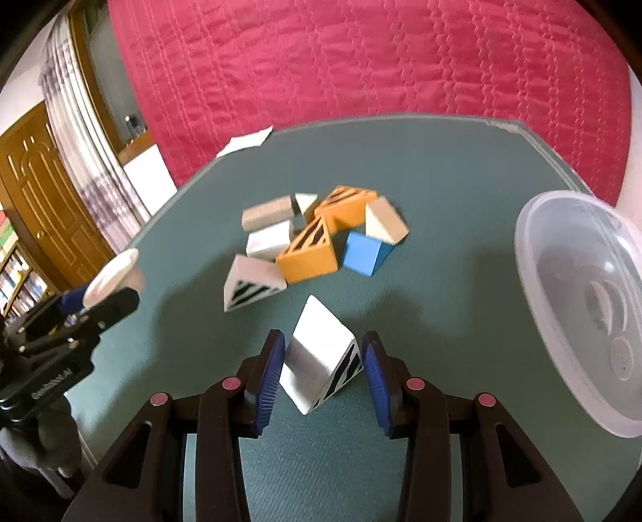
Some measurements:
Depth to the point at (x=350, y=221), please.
0.212m.
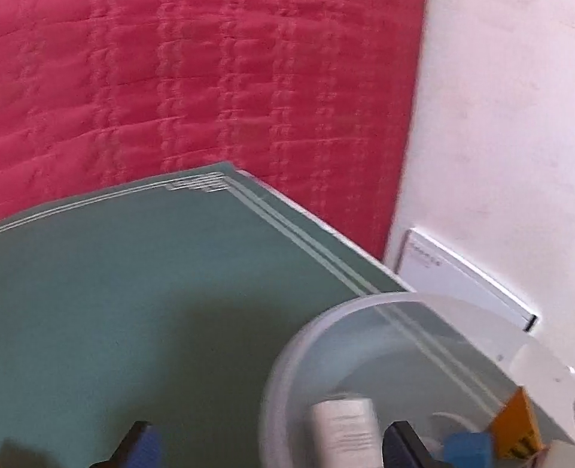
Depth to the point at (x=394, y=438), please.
0.086m.
